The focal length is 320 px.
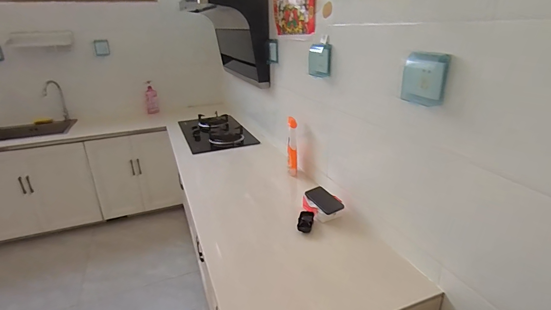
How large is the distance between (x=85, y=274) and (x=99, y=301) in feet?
0.696

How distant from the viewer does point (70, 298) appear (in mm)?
1569

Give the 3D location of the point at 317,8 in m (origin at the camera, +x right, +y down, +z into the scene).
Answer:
(0.150, -0.524, 1.159)

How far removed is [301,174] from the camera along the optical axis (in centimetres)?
148.9

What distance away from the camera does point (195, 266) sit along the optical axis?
5.975 feet

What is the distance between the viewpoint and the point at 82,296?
5.235 feet

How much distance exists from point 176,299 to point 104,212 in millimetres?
784

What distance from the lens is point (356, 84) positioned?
104.6 centimetres

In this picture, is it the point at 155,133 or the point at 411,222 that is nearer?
the point at 411,222

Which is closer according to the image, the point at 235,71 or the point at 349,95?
the point at 349,95

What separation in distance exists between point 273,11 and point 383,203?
39.42 inches

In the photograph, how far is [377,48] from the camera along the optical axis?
925mm

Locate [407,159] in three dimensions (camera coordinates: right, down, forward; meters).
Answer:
(0.365, 0.013, 0.898)

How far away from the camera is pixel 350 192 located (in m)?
1.141

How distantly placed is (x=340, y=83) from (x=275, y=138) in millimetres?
720

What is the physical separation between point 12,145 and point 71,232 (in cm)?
60.8

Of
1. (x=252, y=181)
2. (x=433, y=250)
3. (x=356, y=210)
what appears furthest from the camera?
(x=252, y=181)

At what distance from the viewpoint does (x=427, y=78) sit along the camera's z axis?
743 mm

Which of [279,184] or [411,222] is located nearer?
[411,222]

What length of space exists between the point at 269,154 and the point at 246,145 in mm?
139

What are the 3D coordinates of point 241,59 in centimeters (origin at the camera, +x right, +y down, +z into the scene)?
(-23.3, -64.5, 219.4)

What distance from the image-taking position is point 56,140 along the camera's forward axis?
1.835 meters

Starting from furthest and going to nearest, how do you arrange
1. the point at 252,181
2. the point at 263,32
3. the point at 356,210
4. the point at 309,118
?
the point at 252,181 > the point at 263,32 > the point at 309,118 > the point at 356,210
